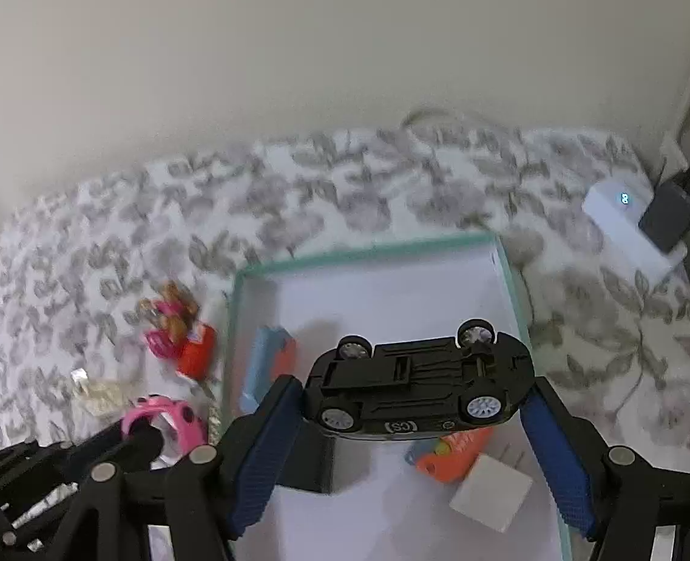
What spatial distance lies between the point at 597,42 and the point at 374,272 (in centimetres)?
38.5

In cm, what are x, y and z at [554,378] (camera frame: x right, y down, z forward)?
(15.8, 7.7, 24.5)

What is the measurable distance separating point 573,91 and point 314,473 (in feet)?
1.65

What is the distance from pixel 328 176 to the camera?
40.7 centimetres

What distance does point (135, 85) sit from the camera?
1.460 ft

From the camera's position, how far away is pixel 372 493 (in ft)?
0.76

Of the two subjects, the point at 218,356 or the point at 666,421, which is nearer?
the point at 666,421

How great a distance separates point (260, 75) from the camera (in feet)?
1.40

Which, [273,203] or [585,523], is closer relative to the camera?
[585,523]

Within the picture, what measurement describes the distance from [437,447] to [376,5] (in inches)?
17.04

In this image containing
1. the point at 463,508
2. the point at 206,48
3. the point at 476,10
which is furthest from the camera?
the point at 206,48

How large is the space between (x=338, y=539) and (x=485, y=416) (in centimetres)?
19.5

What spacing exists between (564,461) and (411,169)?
35.8 centimetres

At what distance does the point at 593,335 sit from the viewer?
253 mm

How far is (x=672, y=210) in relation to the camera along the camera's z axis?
0.692 feet

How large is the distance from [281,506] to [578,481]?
9.47 inches

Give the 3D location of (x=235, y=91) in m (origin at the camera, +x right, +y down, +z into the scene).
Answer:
(-0.160, -0.254, 0.450)

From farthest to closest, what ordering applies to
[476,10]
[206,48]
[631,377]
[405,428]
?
1. [206,48]
2. [476,10]
3. [631,377]
4. [405,428]

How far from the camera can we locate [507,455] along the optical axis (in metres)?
0.22

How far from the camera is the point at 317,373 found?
121 millimetres

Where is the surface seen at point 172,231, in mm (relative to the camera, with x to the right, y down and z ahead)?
(-214, -59, 422)

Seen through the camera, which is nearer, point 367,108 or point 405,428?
point 405,428

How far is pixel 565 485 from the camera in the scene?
68 mm
